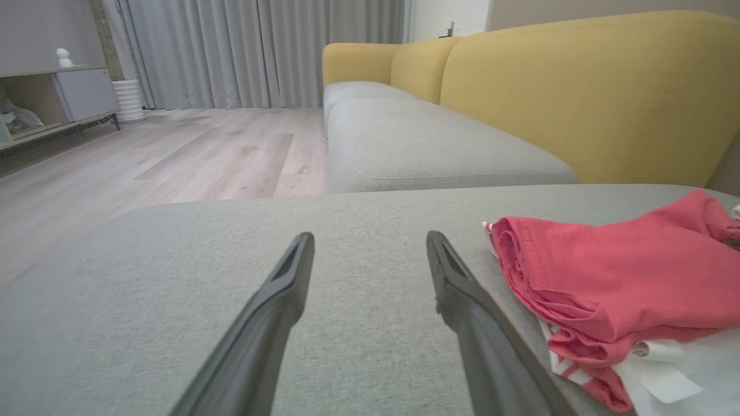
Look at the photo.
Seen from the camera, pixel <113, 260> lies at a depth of 266 mm.
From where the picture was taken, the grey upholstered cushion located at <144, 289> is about 228 mm away.
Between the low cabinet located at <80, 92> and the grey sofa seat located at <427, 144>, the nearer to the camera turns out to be the grey sofa seat.
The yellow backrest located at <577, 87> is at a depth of 686 mm.
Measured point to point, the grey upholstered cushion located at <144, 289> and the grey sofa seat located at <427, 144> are 607 mm apart.
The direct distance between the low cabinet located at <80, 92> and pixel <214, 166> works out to 1299 mm.
